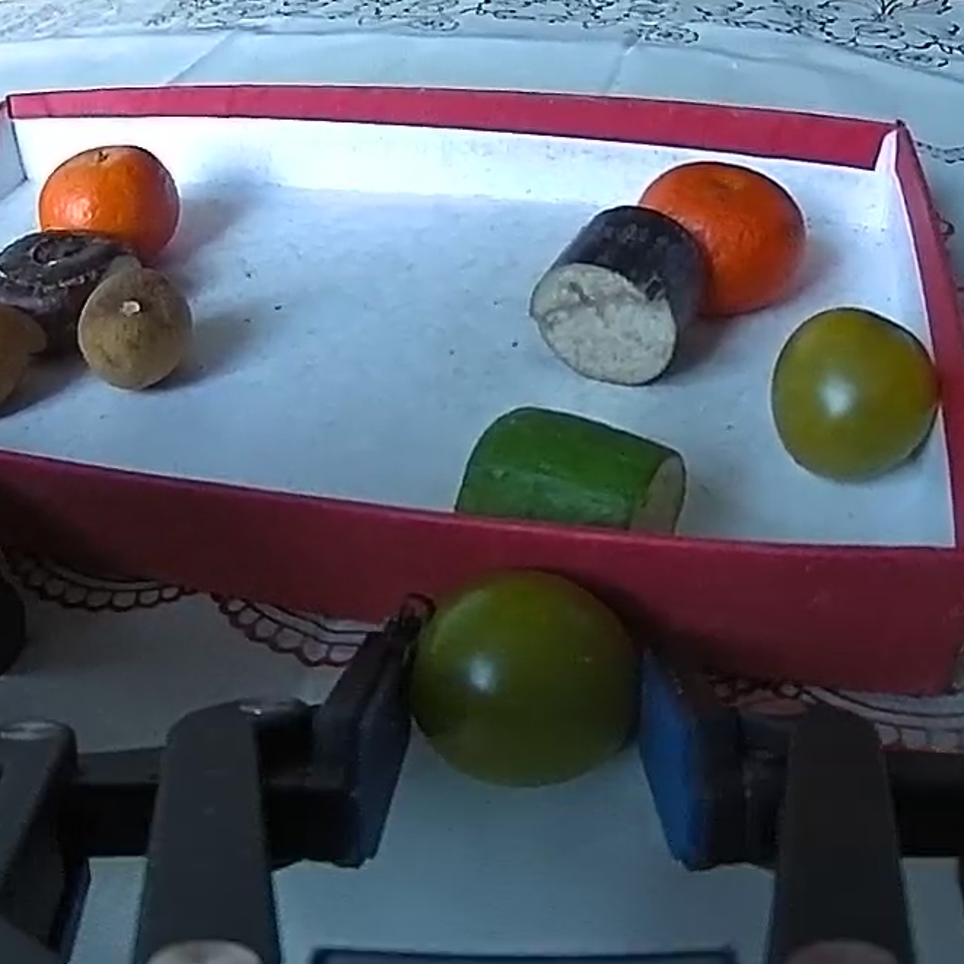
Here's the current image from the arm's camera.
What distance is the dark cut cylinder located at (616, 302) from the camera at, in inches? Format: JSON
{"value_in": 9.2}
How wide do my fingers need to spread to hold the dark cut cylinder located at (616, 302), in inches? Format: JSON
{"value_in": 1.2}
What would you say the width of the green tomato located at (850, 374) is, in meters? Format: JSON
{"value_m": 0.034}
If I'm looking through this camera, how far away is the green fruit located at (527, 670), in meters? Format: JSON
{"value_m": 0.131}
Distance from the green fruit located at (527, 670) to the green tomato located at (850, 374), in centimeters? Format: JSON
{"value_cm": 10.4}
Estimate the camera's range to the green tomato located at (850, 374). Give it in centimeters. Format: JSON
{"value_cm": 20.5}
